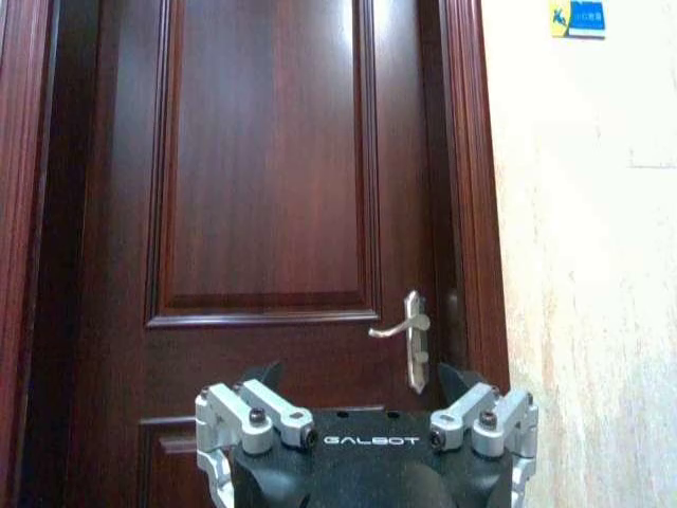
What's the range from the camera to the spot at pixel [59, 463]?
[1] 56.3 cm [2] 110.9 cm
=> [1] 56.3 cm
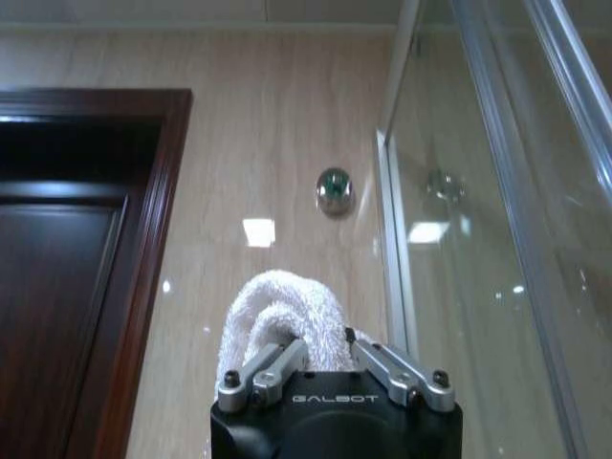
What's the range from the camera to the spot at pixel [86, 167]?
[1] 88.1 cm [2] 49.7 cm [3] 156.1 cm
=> [1] 88.1 cm
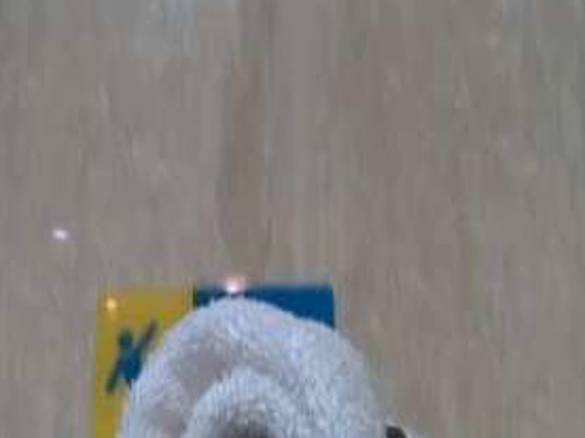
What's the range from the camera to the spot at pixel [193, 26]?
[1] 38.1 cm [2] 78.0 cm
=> [1] 38.1 cm
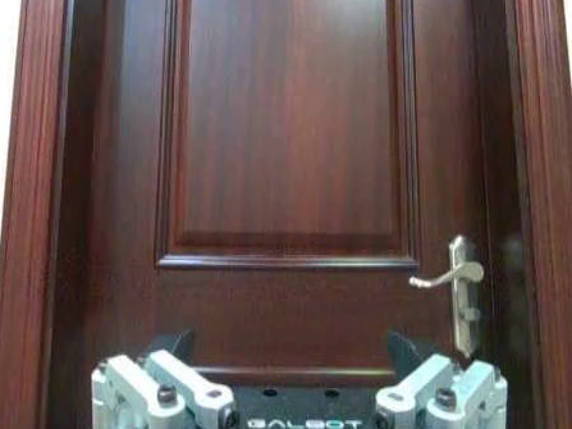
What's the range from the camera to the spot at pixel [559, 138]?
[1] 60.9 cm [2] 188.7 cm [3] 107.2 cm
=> [1] 60.9 cm
